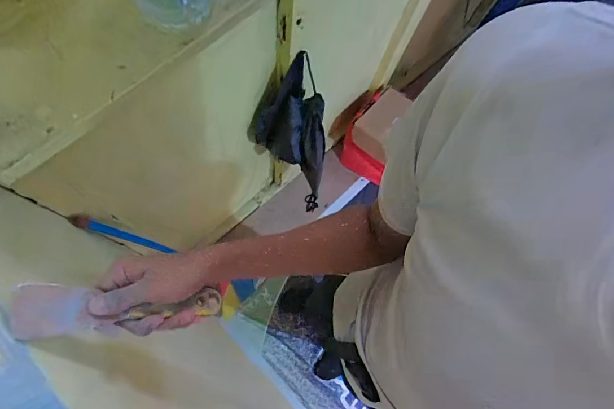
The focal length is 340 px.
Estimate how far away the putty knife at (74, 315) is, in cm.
33.6
